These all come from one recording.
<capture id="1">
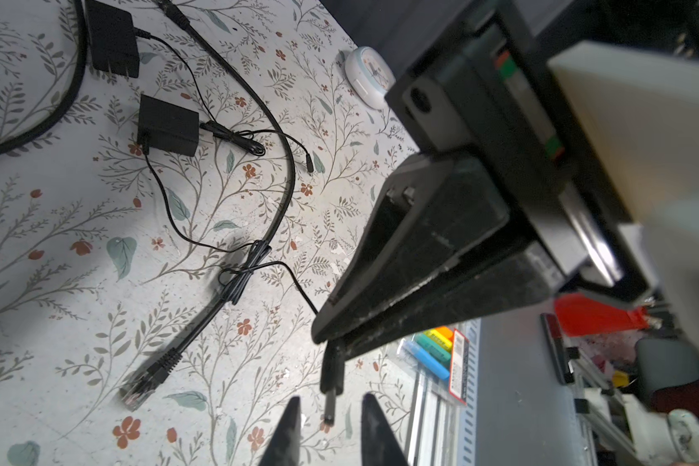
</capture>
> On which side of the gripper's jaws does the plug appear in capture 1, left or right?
left
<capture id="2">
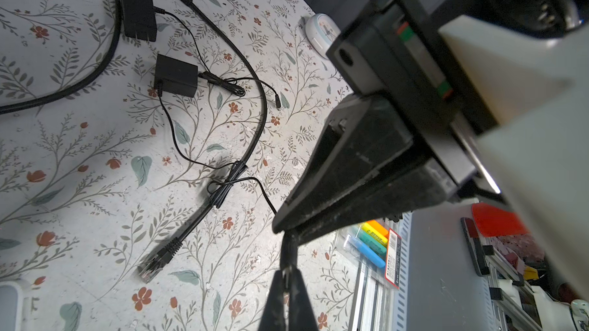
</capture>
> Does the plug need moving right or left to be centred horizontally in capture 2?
right
